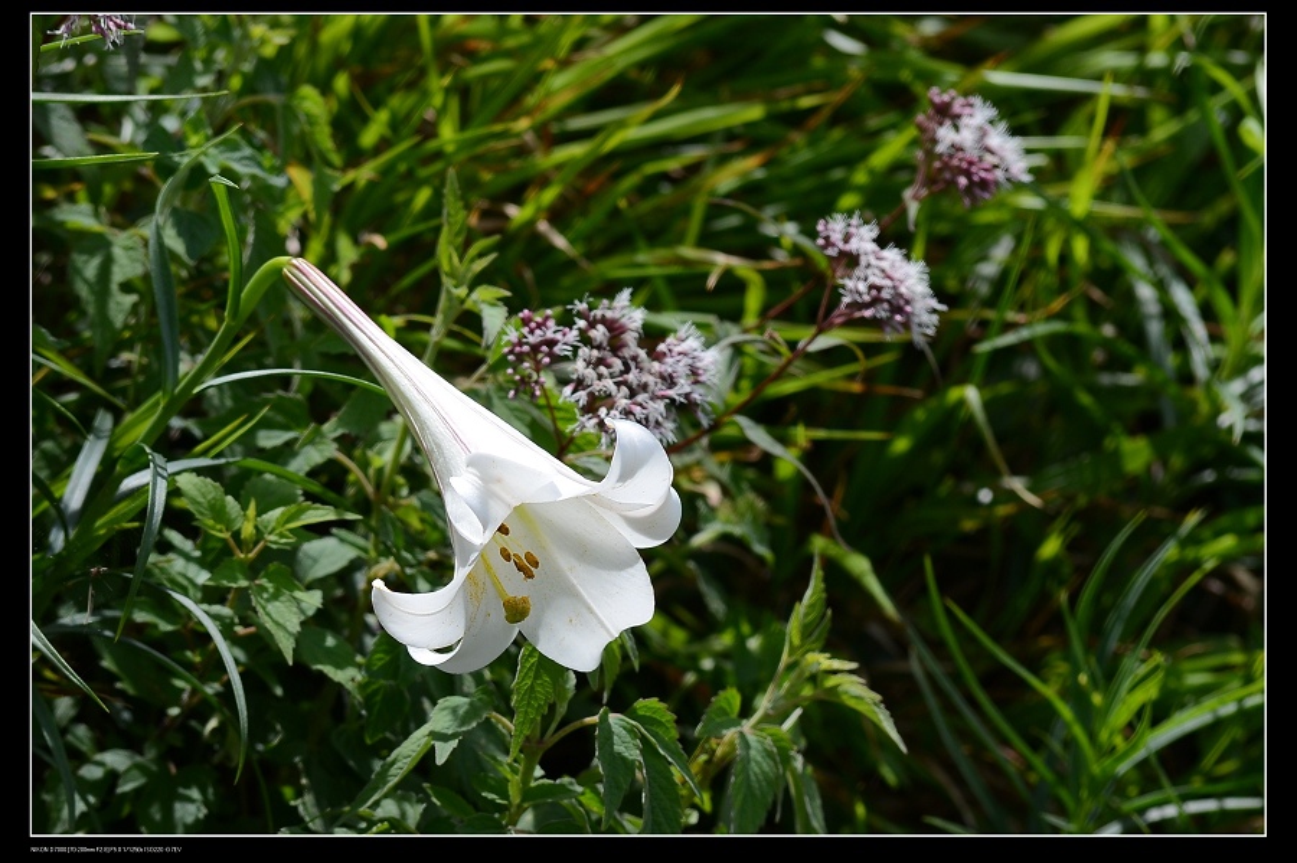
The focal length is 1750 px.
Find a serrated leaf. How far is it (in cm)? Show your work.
Location: (616, 759)
Opposite edges: (605, 829), (617, 715)
Apparent size = √((617 - 605)² + (829 - 715)²) = 115 px
Actual size ≈ 3.5 cm
Distance from the camera = focal length · actual size / apparent size = 1750 · 3.5 / 115 = 53.3 cm
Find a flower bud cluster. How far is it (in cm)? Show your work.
Location: (616, 366)
Opposite edges: (505, 339), (711, 391)
Apparent size = √((711 - 505)² + (391 - 339)²) = 212 px
Actual size ≈ 7.0 cm
Distance from the camera = focal length · actual size / apparent size = 1750 · 7.0 / 212 = 57.8 cm
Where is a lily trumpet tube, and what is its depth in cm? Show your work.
Location: (512, 517)
Opposite edges: (293, 261), (613, 638)
Apparent size = √((613 - 293)² + (638 - 261)²) = 494 px
Actual size ≈ 14.5 cm
Distance from the camera = focal length · actual size / apparent size = 1750 · 14.5 / 494 = 51.4 cm
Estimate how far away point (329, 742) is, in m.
0.62
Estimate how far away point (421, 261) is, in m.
0.76
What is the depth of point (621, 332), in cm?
58.1
